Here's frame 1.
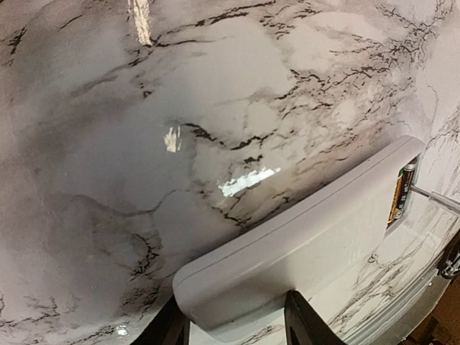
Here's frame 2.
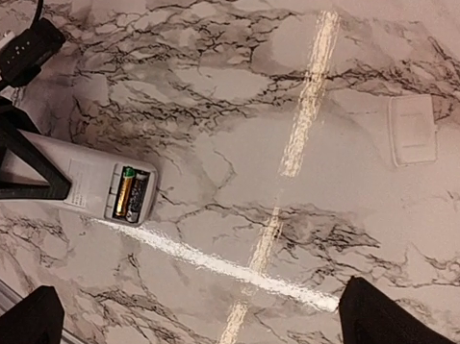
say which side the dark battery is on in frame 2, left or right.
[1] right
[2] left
[2]
